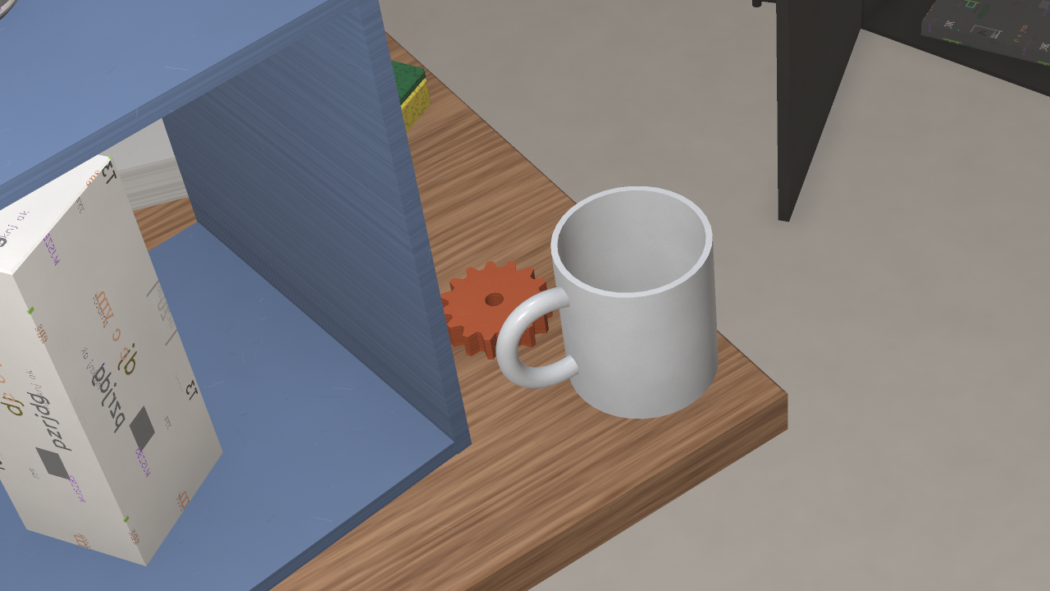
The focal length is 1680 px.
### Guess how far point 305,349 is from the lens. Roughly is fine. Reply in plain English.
I'd say 0.84 m.

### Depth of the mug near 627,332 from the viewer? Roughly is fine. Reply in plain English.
0.75 m, roughly.

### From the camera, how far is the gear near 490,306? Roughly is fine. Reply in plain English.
Roughly 0.83 m from the viewpoint.

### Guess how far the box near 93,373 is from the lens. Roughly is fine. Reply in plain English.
Roughly 0.68 m from the viewpoint.

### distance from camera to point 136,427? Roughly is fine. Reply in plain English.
Roughly 0.72 m.

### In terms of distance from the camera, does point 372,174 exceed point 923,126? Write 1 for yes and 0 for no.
0

